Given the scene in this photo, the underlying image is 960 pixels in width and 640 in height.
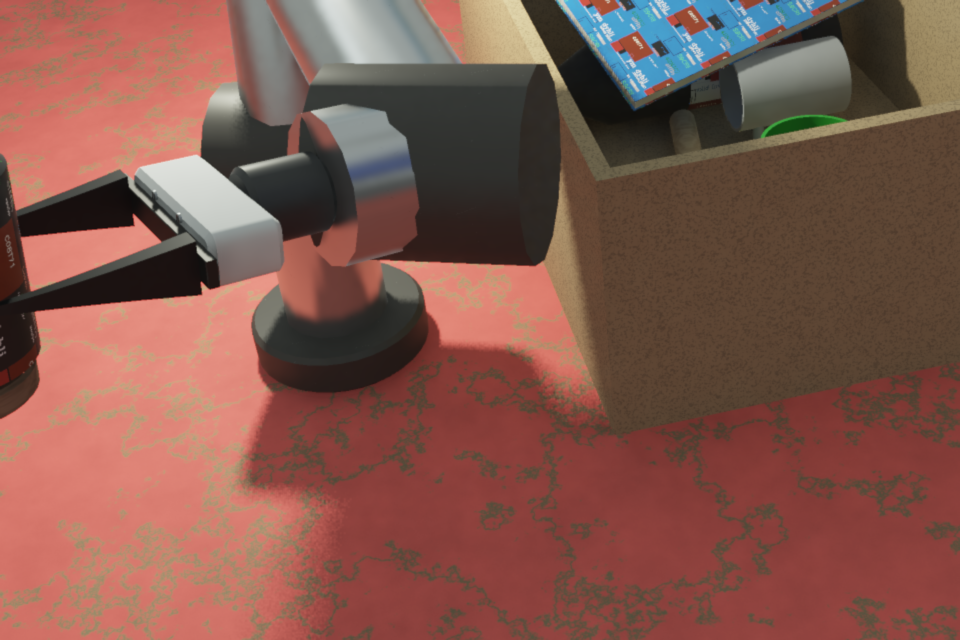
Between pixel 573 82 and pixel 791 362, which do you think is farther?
pixel 573 82

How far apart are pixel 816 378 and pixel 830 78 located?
0.358 m

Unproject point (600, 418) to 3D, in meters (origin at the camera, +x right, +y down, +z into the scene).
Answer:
(0.091, 0.074, 1.049)

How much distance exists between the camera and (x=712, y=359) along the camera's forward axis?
100.7 centimetres

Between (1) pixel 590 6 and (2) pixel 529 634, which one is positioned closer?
(2) pixel 529 634

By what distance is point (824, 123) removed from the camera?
1.174 m

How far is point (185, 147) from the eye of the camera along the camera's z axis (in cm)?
146.9

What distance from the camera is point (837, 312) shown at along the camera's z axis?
1.004m

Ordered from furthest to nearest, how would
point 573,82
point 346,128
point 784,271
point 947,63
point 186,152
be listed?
point 186,152 → point 573,82 → point 947,63 → point 784,271 → point 346,128

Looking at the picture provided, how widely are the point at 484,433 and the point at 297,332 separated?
0.183 metres

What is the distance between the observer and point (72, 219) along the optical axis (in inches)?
28.09

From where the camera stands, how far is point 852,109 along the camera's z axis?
1370 millimetres

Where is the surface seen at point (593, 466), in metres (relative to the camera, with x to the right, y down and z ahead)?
(0.082, 0.106, 1.008)

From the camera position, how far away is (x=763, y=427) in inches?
40.18

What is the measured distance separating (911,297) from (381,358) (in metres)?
0.404

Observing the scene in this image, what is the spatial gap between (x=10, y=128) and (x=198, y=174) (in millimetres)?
924

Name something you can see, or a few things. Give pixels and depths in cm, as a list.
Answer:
- mug (786, 84): 126.6 cm

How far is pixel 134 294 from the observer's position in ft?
2.117
